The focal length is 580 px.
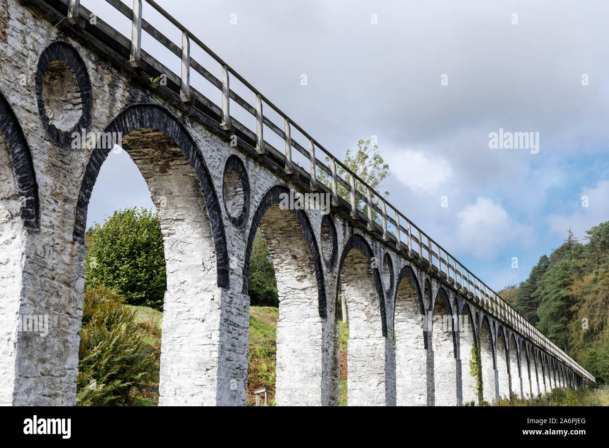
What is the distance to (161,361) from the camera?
9289 mm

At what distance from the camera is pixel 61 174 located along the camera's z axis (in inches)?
258

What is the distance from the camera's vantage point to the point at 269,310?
30.0 meters

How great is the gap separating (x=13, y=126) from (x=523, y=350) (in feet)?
120

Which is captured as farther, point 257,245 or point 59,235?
point 257,245

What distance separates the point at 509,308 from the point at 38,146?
31.4 metres

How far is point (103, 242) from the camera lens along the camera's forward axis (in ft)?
77.5

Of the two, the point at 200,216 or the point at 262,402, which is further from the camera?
the point at 262,402

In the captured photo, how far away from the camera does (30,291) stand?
19.7 ft

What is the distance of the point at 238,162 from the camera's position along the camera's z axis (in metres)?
10.3

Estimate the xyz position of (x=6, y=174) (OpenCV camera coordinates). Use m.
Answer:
(-3.12, -0.52, 6.09)

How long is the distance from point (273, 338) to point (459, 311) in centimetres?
742

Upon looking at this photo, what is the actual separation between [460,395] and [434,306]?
10.6 ft

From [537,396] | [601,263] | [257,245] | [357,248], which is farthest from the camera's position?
[601,263]

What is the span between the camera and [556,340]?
6122cm

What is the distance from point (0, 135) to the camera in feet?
19.2

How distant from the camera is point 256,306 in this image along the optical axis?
29.7 m

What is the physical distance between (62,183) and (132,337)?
692 cm

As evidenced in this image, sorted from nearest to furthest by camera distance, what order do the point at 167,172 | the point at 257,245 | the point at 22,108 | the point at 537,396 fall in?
the point at 22,108, the point at 167,172, the point at 537,396, the point at 257,245

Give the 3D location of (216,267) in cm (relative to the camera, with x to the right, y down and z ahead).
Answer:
(-142, 70, 932)

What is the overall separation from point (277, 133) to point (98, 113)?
4878 millimetres

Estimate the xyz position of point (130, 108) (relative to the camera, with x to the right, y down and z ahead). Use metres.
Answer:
(-2.34, -1.56, 7.82)

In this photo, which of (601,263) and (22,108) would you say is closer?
(22,108)
